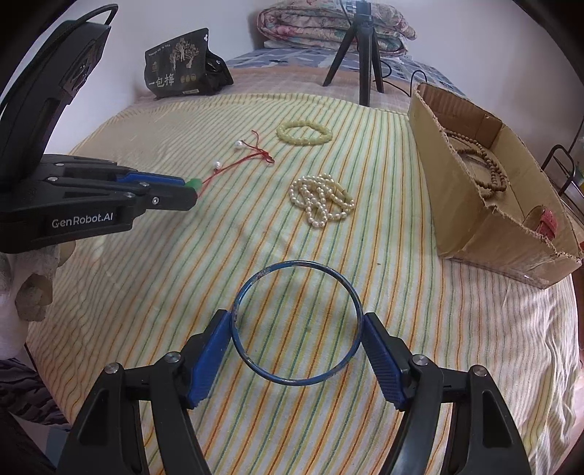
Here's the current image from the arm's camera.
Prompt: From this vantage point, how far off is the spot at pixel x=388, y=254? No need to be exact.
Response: 14 centimetres, roughly.

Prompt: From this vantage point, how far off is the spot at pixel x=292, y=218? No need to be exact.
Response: 16 centimetres, roughly.

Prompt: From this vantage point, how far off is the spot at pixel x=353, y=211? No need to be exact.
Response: 16 centimetres, roughly.

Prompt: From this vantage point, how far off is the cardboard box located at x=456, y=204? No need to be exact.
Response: 11 centimetres, roughly.

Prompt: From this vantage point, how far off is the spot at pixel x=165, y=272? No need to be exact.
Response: 14 centimetres, roughly.

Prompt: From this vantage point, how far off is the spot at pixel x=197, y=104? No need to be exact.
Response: 30 centimetres, roughly.

